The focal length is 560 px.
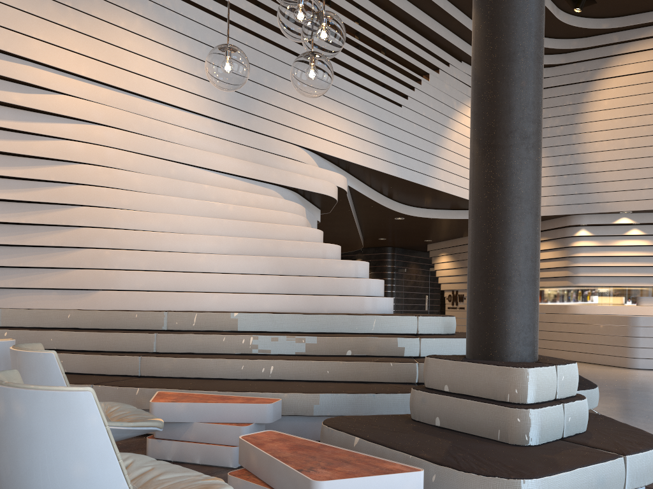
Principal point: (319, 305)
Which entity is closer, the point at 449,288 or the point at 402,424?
the point at 402,424

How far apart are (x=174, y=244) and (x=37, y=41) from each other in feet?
6.26

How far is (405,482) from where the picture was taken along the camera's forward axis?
82.0 inches

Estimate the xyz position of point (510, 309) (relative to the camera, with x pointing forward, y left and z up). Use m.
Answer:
(2.89, -0.98, -0.02)

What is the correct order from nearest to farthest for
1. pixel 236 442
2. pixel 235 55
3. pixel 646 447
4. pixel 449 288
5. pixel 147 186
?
pixel 235 55 < pixel 646 447 < pixel 236 442 < pixel 147 186 < pixel 449 288

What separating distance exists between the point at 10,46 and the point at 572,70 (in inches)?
363

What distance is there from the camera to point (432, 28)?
8.57m

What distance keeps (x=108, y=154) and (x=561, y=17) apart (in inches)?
317

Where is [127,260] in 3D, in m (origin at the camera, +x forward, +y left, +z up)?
(4.93, 1.68, 0.39)

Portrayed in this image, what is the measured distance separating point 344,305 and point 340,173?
3.03m

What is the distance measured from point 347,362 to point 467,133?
22.1 ft

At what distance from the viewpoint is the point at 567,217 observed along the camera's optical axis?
33.8ft

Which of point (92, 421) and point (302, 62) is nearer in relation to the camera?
point (92, 421)

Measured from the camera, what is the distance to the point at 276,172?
20.7ft

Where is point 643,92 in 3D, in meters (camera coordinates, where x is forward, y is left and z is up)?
(9.53, -5.48, 3.61)

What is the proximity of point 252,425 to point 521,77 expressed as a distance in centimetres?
246

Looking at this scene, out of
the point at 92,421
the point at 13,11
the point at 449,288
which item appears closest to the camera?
the point at 92,421

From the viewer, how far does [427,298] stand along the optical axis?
610 inches

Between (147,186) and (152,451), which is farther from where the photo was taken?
(147,186)

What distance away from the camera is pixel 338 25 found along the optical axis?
205cm

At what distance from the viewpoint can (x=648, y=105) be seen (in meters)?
9.49

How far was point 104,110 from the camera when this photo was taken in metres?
4.90

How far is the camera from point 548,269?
11197 millimetres
